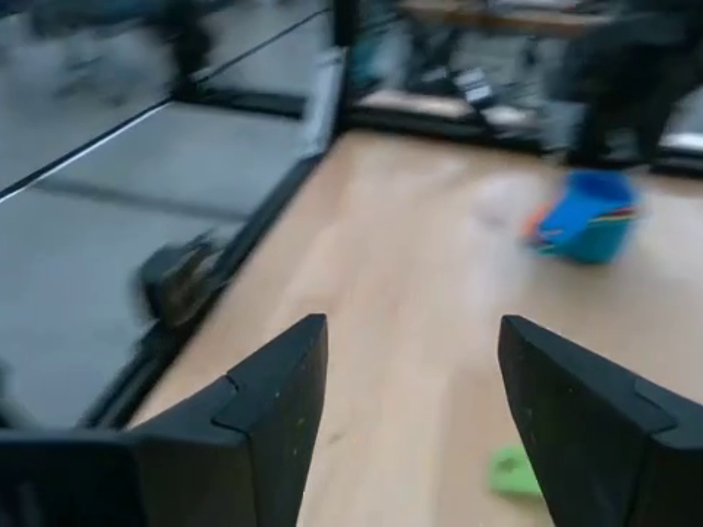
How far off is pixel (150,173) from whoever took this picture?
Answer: around 2273 mm
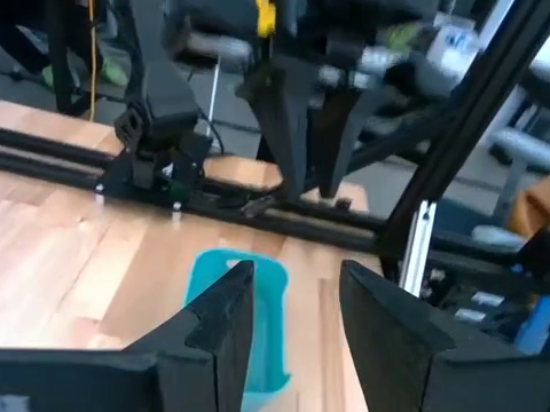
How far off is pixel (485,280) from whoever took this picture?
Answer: around 567 mm
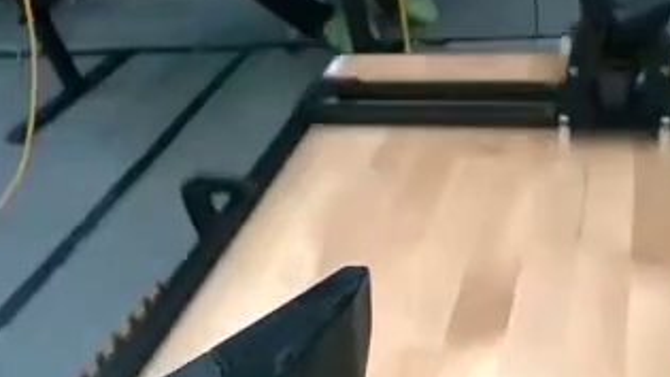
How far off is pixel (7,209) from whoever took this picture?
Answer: around 2666 mm
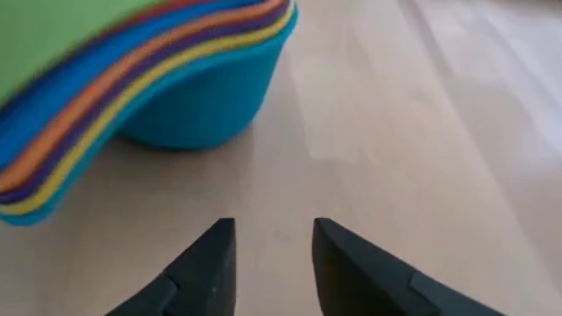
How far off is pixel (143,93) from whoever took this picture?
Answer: around 122 mm
